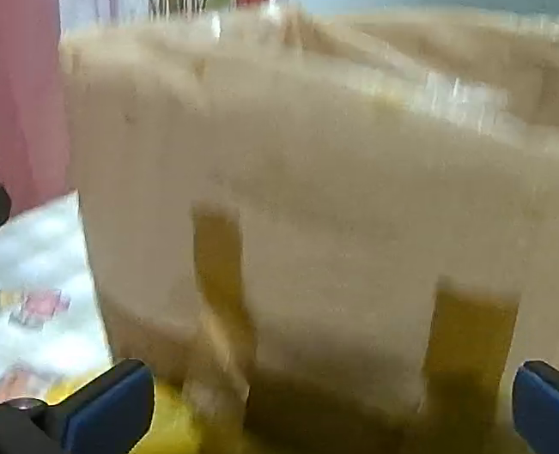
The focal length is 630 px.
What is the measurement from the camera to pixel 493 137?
166mm

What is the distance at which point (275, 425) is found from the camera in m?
0.278

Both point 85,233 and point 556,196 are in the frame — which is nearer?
point 556,196

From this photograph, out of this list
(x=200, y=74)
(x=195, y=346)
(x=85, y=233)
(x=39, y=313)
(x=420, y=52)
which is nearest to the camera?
(x=200, y=74)

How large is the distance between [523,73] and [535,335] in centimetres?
20.8

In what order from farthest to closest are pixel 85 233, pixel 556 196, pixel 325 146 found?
pixel 85 233 → pixel 325 146 → pixel 556 196

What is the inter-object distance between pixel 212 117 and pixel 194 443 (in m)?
0.124

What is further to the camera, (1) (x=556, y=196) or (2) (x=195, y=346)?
(2) (x=195, y=346)

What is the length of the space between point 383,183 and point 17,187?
600 mm

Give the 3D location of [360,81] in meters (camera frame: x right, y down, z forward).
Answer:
(0.024, -0.044, 0.188)

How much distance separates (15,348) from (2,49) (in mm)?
351

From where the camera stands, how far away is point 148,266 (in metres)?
0.301

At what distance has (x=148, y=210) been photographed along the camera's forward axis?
0.283 m

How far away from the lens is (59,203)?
0.686 m

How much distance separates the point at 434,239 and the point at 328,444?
11.6 cm

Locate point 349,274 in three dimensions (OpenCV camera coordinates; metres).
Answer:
(0.024, 0.016, 0.219)

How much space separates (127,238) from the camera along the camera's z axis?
30.6 cm

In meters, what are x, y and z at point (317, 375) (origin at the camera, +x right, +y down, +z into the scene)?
(0.014, 0.059, 0.249)

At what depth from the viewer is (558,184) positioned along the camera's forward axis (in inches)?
6.26

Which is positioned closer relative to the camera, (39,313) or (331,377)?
(331,377)

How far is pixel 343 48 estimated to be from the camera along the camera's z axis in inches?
16.09

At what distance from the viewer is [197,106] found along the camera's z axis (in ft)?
0.777

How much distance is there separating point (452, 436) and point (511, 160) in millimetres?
106
